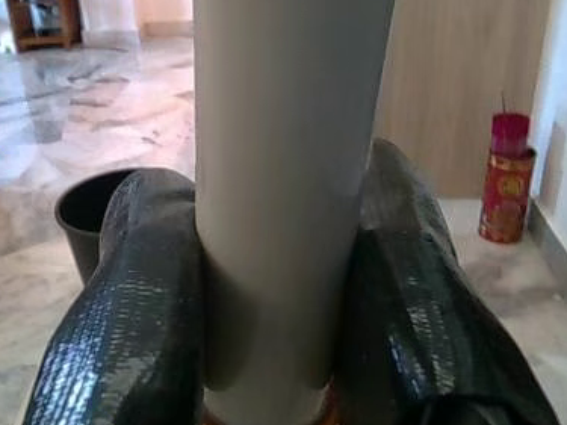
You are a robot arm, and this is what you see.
- How far off is the broom handle near (285, 108) from whoever took this picture? Report lengths in millimetres. A rough figure will do. Answer in JSON.
- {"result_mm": 64}
- How far is the point at (278, 210) from where the picture was taken? Report lengths in millimetres. A rough figure will do. Answer in JSON.
- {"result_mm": 70}
- Is the point at (566, 328) at a shallower depth than the point at (324, 280)? Answer in JSON.
- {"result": false}
- What's nearer the camera in this picture, the point at (313, 52) or the point at (262, 395)? Answer in JSON.
- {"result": "point at (313, 52)"}
- So how far away from us is the point at (384, 256) in this picture? Report lengths in millimetres. A rough figure will do. Answer in JSON.
- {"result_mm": 72}
- What's the spatial distance between the broom handle near (285, 108) and the point at (313, 52)? Report lengths in millimetres. A rough figure will do. Answer in JSON.
- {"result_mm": 7}
